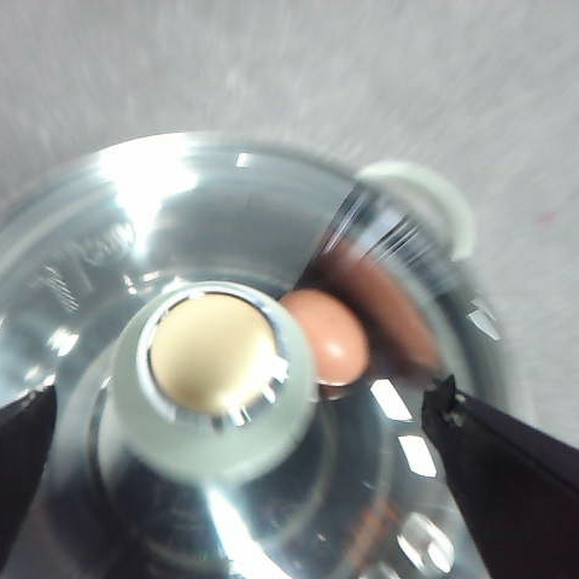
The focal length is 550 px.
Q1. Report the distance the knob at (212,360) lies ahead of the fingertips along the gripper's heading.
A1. 40 millimeters

